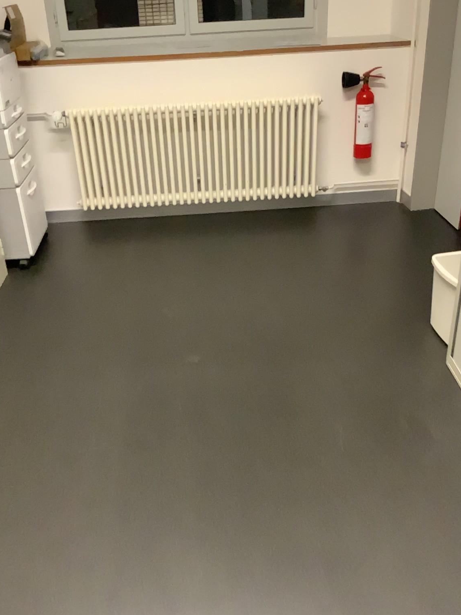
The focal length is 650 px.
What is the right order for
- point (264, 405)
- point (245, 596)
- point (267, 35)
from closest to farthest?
point (245, 596), point (264, 405), point (267, 35)

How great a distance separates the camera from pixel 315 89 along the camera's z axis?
3960 millimetres

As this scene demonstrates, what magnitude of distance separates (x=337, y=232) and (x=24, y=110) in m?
1.91

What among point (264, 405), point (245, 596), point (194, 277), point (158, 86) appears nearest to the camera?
point (245, 596)

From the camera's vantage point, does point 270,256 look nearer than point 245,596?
No

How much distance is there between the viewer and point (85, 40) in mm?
4350

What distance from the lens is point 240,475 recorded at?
6.60 ft

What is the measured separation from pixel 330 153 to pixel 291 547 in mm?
2928

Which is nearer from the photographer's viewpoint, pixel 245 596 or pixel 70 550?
pixel 245 596

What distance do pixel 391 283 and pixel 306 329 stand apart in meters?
0.64

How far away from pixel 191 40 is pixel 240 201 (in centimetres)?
118

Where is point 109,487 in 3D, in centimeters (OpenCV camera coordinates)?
(-37, 55, 198)

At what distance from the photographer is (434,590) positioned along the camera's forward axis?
5.33 ft

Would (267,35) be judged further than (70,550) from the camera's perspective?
Yes

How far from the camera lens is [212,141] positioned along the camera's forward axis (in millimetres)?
3931

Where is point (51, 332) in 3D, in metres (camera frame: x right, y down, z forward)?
(-0.79, 0.11, 2.85)

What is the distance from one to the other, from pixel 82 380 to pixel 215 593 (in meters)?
1.12

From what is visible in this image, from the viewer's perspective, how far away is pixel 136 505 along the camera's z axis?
1.91 meters

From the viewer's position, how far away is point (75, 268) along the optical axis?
346 cm

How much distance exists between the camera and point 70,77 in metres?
3.82

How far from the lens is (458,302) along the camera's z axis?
2345 mm

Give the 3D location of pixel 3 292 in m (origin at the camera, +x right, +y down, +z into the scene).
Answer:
(-1.13, -0.07, 3.21)

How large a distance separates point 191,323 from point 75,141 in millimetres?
1623
